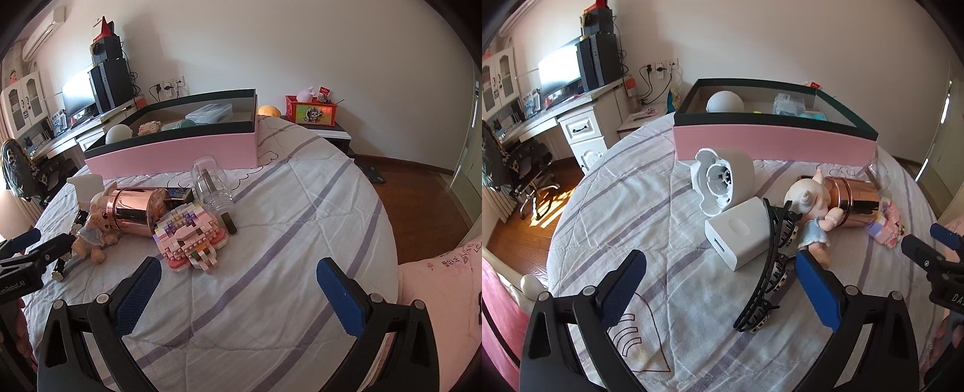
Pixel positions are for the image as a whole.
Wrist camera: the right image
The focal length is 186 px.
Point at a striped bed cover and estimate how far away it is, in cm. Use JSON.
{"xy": [626, 211], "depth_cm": 16.2}
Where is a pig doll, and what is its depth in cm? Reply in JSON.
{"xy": [813, 211], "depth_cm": 12.0}
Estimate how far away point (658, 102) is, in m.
1.209
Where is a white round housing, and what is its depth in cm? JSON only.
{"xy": [723, 184], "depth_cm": 15.7}
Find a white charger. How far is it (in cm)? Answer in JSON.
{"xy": [738, 232], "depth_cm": 12.5}
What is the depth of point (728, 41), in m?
0.923
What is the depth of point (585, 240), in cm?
13.8
